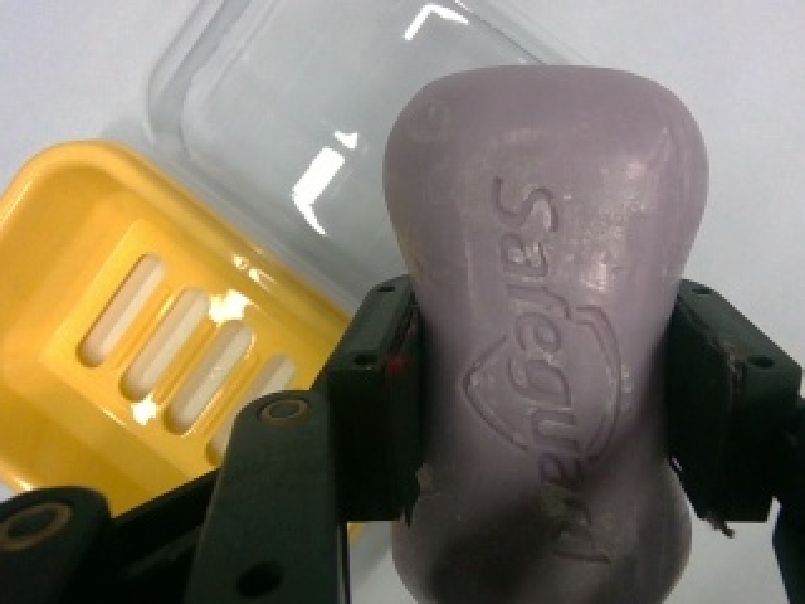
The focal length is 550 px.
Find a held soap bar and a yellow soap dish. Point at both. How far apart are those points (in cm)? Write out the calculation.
Held soap bar: pixel (547, 328), depth ≈ 6.7 cm
Yellow soap dish: pixel (94, 341), depth ≈ 17.1 cm
Gap in the image plane ≈ 13.2 cm
Depth gap = 17.1 − 6.7 = 10.4 cm
Distance = √(gap in the image plane² + depth gap²) = √(13.2² + 10.4²) = 16.8 cm
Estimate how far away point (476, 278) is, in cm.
6.7
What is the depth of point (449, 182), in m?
0.066
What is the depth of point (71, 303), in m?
0.169
